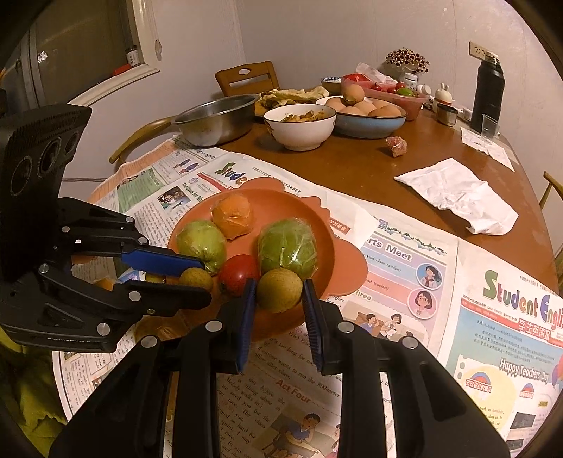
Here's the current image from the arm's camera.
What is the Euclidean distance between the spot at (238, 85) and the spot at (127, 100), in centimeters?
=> 62.5 cm.
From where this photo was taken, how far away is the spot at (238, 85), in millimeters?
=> 1014 mm.
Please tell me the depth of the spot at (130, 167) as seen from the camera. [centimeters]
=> 40.6 cm.
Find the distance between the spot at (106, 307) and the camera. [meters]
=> 0.077 m.
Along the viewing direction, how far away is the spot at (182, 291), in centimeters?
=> 11.5 cm.
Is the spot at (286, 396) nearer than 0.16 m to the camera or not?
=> Yes.
